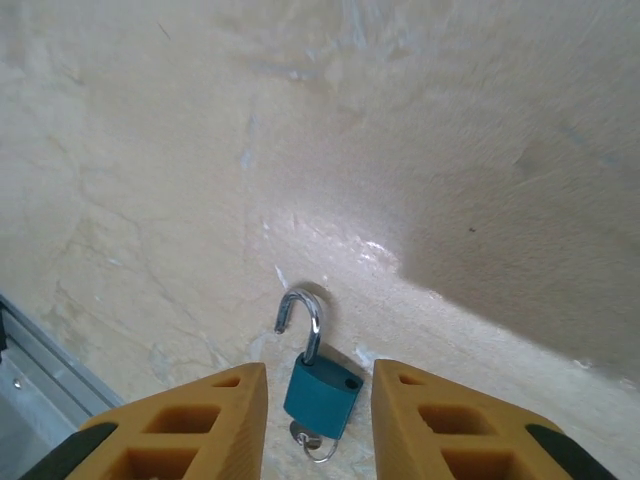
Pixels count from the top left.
<question>In a straight line, how far is the small blue padlock at (322, 390) from the fingertips (cm)? Just the number.</question>
<answer>4.5</answer>
<question>In a straight line, how far is the key at (312, 440) from the fingertips (cm)? Just the number.</question>
<answer>7.8</answer>
